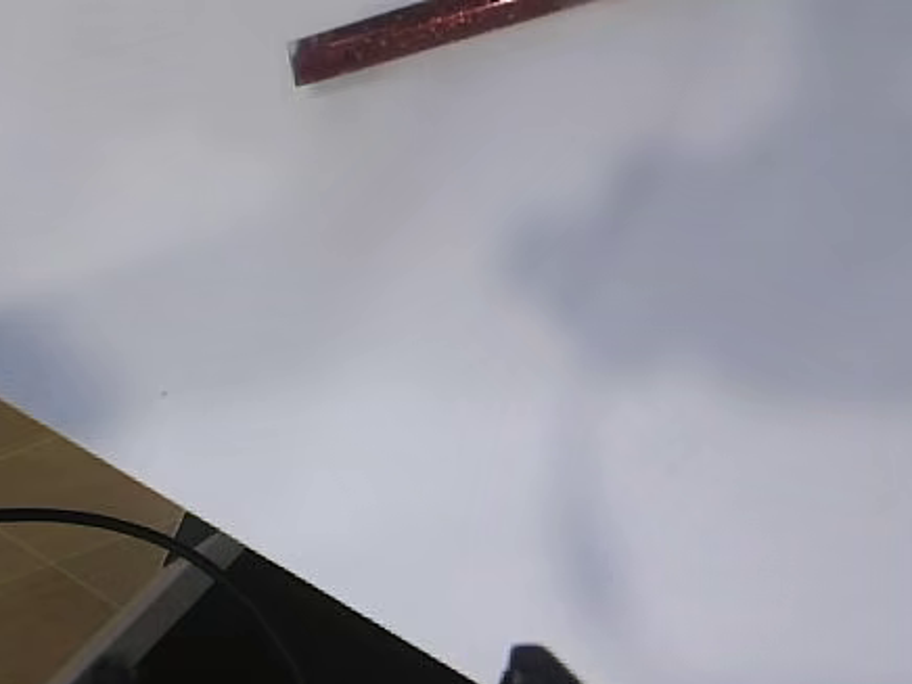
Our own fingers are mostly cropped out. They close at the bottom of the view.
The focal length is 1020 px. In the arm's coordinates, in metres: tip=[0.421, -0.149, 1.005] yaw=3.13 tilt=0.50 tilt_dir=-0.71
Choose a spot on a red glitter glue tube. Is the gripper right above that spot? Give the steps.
Red glitter glue tube: at (413, 30)
Where the gripper would land: (565, 471)
Gap right in the image: about -0.052 m
Gap up in the image: about 0.138 m
Image right, in the arm's axes = (cos(yaw), sin(yaw)) = (cos(3.13), sin(3.13)) = (-1.000, 0.012)
Image up, in the arm's axes = (-sin(yaw), cos(yaw)) = (-0.012, -1.000)
Move = gap right * image right + gap up * image up = -0.052 * (-1.000, 0.012) + 0.138 * (-0.012, -1.000) = (0.050, -0.139) m
New position = tip + move = (0.421, -0.149) + (0.050, -0.139) = (0.471, -0.288) m
Distance to move = sqrt(0.050^2 + (-0.139)^2) = 0.148 m
Lined up (within 0.02 m)? 0.148 >= 0.02, so no
